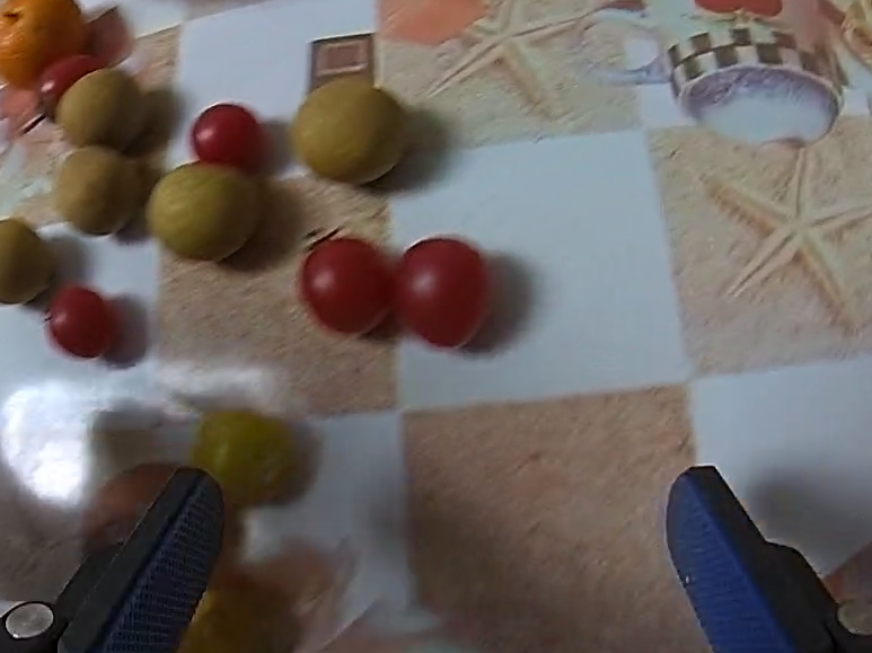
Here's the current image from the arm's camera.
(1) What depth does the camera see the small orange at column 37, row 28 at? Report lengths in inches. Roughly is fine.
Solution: Approximately 7 in.
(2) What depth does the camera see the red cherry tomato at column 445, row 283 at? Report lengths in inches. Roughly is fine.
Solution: Approximately 6 in.
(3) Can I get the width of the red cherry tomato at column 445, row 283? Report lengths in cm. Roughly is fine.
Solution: Approximately 2 cm.
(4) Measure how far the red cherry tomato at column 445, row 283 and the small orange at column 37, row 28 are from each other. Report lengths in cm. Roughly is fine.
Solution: Approximately 16 cm.
